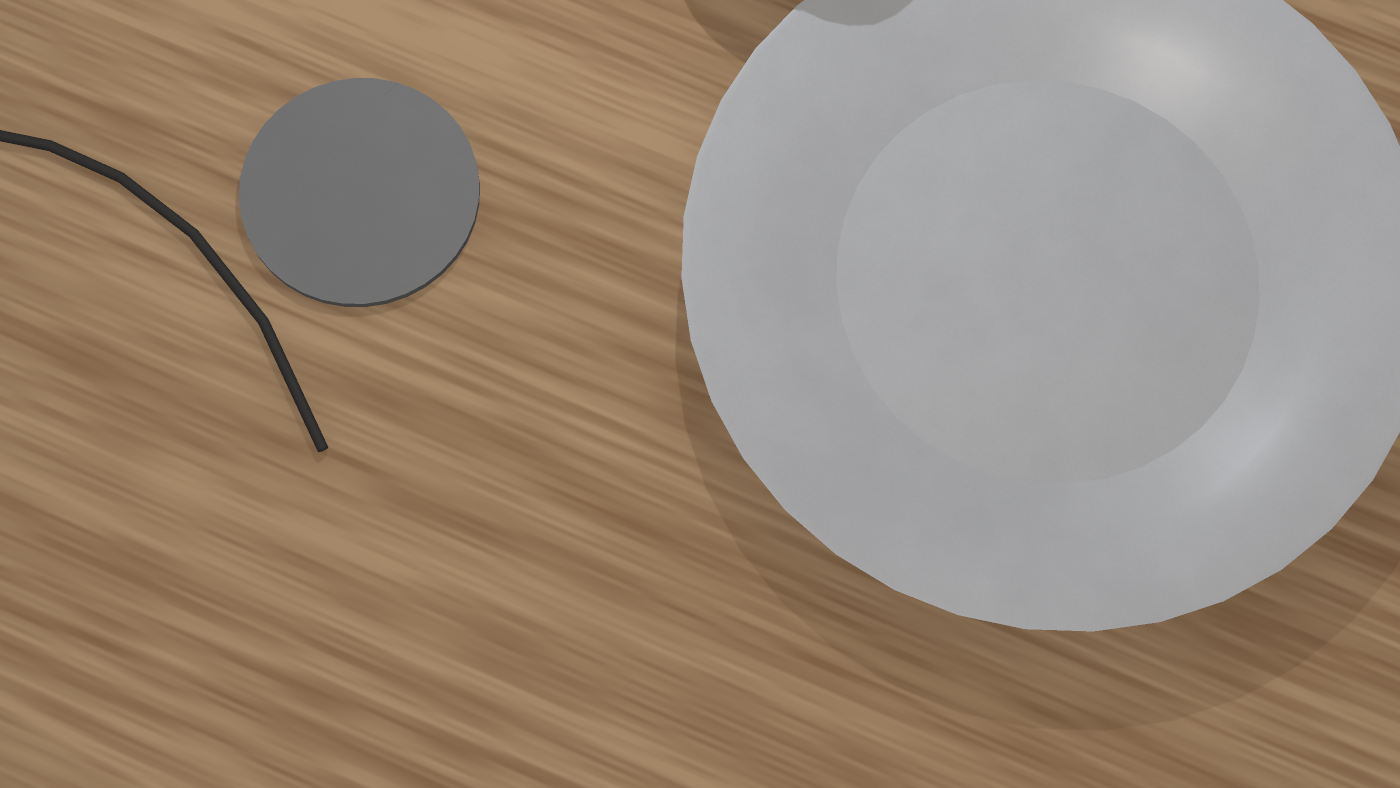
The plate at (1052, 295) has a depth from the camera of 34.3in.
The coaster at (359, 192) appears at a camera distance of 34.6in.
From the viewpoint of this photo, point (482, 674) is 32.9in away.
